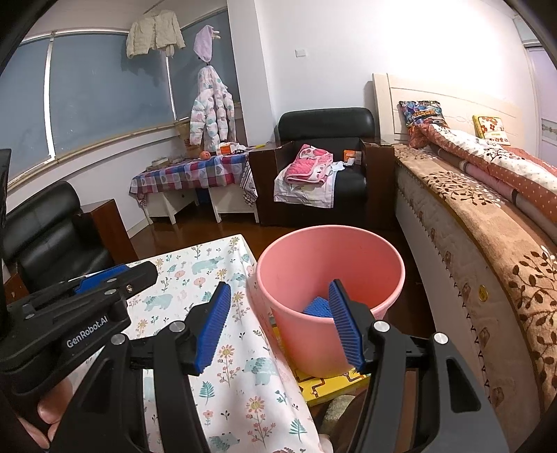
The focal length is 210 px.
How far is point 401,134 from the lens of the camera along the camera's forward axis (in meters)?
1.407

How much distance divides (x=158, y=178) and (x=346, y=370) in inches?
73.24

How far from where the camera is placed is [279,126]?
167.2 cm

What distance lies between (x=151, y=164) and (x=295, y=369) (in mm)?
2271

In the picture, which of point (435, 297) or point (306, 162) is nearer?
point (435, 297)

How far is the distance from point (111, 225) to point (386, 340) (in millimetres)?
1265

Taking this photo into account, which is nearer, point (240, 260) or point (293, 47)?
point (240, 260)

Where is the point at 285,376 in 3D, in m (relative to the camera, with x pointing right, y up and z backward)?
(0.008, -0.187, -0.229)

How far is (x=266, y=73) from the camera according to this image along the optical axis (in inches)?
59.76

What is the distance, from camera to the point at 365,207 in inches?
48.42

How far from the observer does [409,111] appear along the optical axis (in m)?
1.241

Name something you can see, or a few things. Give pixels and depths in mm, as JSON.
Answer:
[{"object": "pink bucket", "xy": [330, 265], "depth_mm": 418}, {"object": "yellow mat", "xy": [330, 383], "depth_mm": 329}]

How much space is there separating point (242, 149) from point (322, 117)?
0.691 meters

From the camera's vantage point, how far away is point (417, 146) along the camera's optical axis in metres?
1.180

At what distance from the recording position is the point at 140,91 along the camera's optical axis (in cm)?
152.3

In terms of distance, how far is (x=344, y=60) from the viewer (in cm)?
135.7

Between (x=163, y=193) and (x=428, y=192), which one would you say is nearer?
(x=428, y=192)

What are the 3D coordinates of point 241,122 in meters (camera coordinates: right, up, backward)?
(-0.372, 1.044, -1.876)
